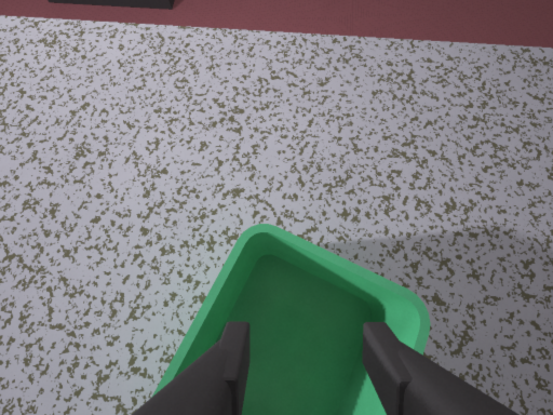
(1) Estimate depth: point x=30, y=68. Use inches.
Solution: 12.2 inches
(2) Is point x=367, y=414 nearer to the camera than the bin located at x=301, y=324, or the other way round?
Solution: point x=367, y=414
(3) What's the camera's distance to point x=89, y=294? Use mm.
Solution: 233 millimetres
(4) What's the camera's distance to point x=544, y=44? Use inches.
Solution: 48.4 inches
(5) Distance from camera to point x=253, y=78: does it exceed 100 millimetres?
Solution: yes
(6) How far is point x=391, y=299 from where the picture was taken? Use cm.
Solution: 17.1 centimetres
